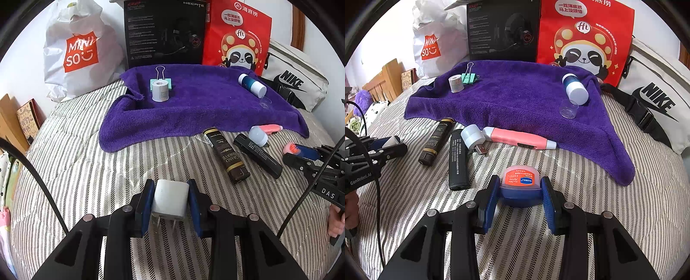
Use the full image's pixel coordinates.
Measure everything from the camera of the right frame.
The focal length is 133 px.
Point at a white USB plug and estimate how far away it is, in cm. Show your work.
Location: (473, 138)
Edge pixels: (467, 125), (481, 154)
Size in the image = sqrt((481 - 467)**2 + (154 - 125)**2) = 32 px
True size ~ 3.5 cm
Depth = focal length * true size / size in the image = 133 * 3.5 / 32 = 14.5 cm
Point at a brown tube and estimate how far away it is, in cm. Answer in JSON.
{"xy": [436, 142], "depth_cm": 14.5}
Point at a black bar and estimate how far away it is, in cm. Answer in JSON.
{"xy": [458, 157], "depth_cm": 13.0}
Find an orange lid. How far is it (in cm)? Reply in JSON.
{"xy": [520, 185], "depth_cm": 10.5}
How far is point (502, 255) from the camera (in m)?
0.081
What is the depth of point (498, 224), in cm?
9.9
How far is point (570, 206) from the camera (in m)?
0.074
